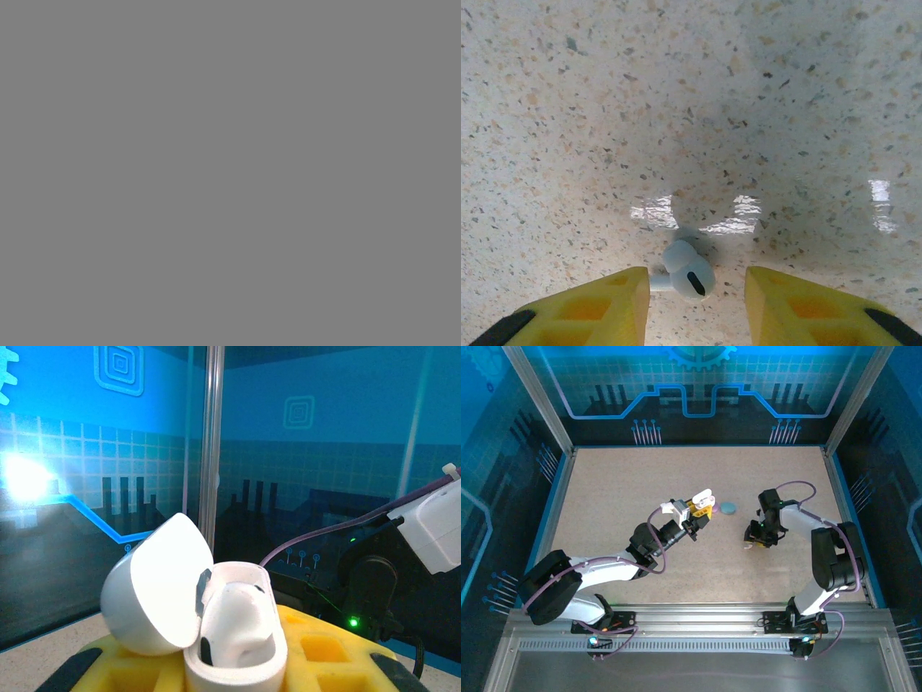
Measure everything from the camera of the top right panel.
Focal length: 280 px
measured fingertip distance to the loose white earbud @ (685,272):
0.006 metres
